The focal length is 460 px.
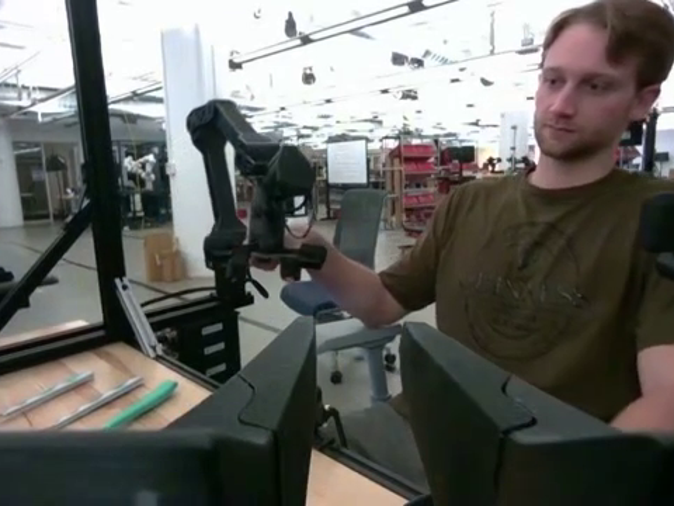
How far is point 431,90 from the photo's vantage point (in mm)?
5248

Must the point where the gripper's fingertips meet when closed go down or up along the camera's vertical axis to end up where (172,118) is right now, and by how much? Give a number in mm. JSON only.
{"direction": "up", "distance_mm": 1221}

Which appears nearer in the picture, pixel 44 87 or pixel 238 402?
pixel 238 402

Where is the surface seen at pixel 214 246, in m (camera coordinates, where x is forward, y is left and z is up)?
(0.881, 0.241, 0.012)

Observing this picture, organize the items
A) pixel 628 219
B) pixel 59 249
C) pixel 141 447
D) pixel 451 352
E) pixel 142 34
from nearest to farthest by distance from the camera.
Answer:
pixel 141 447 < pixel 451 352 < pixel 628 219 < pixel 59 249 < pixel 142 34

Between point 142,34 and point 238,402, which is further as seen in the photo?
point 142,34

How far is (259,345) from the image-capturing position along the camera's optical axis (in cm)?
283.6

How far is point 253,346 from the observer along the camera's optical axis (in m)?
2.81

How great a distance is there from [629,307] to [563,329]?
0.260ft

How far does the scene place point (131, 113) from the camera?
469.4 centimetres

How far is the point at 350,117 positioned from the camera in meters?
5.34

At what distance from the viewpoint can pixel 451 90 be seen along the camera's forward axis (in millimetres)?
5248

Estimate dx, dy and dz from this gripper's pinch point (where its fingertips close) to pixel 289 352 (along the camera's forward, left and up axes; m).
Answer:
(-0.024, 0.014, 0.001)

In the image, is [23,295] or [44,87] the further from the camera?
[44,87]

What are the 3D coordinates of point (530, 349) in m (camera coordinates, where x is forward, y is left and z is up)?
(0.623, -0.260, -0.130)

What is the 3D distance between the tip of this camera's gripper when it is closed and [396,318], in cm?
69.9

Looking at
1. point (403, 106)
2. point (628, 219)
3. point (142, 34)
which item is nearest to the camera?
point (628, 219)

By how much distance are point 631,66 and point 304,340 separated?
624 millimetres

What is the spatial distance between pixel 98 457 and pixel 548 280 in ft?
2.15

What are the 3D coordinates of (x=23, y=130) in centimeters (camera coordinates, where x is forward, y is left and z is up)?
(446.5, 320.2, 125.4)

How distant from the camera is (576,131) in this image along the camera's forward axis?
59.1 centimetres

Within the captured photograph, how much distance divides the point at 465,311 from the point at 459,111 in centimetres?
508.2

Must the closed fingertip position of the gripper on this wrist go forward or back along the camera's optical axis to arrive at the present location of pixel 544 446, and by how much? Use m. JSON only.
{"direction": "back", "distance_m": 0.058}

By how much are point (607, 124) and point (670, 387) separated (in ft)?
1.04

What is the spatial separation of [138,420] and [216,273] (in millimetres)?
464

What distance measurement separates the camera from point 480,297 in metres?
0.68

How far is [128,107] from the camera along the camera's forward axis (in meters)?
4.68
